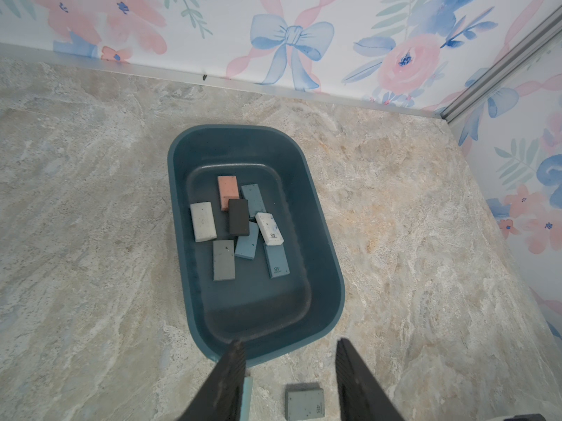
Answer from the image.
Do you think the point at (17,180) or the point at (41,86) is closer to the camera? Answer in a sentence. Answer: The point at (17,180) sits closer.
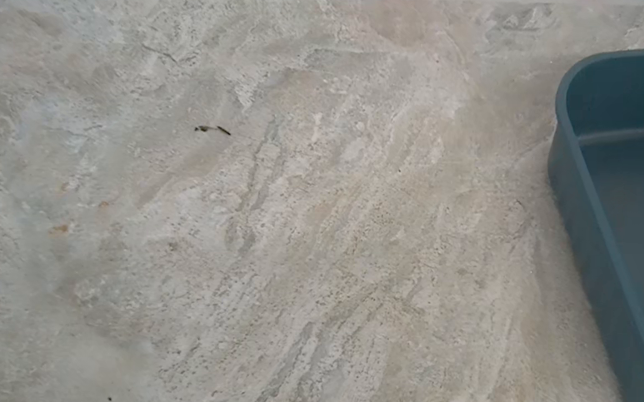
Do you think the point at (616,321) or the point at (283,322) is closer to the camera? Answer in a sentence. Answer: The point at (616,321) sits closer.
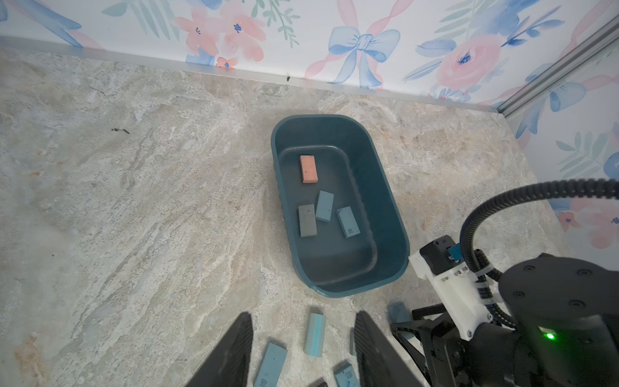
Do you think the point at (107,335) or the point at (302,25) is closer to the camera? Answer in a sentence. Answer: The point at (107,335) sits closer.
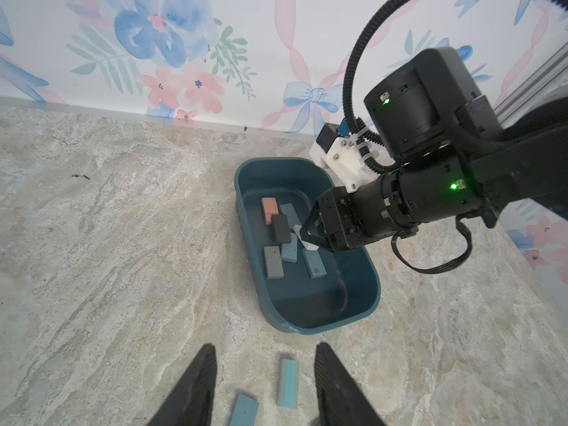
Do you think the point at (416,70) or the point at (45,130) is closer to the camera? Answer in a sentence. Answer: The point at (416,70) sits closer.
